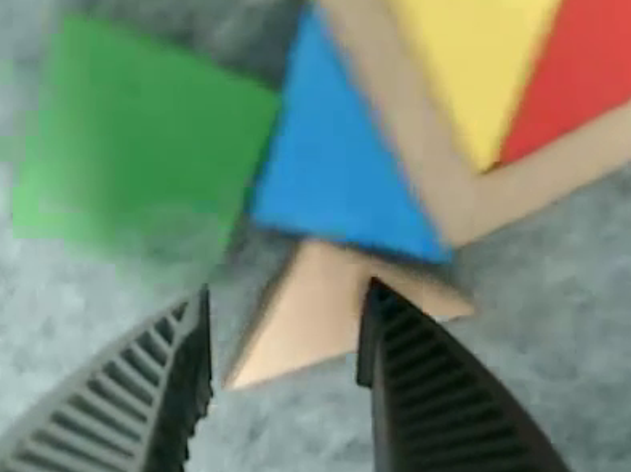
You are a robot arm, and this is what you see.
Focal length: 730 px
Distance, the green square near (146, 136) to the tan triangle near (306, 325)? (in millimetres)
Taking depth into account, the green square near (146, 136) and the tan triangle near (306, 325) are 40mm apart.

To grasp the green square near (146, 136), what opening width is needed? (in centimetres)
The width of the green square near (146, 136) is 3.3cm.

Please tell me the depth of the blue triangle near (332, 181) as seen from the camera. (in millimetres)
Looking through the camera, the blue triangle near (332, 181) is about 109mm away.

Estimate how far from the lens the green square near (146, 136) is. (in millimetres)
The green square near (146, 136) has a depth from the camera of 105mm.

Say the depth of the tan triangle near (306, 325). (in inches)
Measured from the camera, the tan triangle near (306, 325) is 4.7in away.

